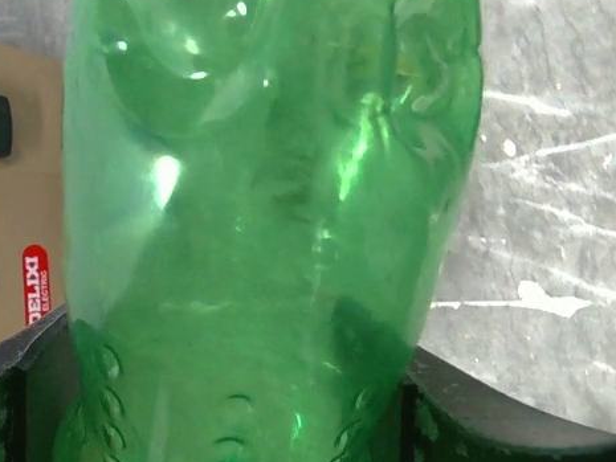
[request] please estimate depth for the translucent green plastic bottle at [269, 211]
[reply] 8.1 centimetres
[request] From this vantage point, how far off is point [431, 33]?
[reply] 8.6 centimetres
[request] What's the range from the camera to point [311, 293]?
[reply] 8.4 centimetres
[request] How far is point [355, 109] from where the picture was taken?
[reply] 8.2 centimetres
[request] please estimate depth for point [241, 412]
[reply] 8.4 centimetres
[request] What's the distance from my viewpoint to point [247, 158]?
[reply] 7.9 centimetres
[request] What depth would a depth sensor at the camera report for point [274, 9]?
[reply] 7.7 centimetres
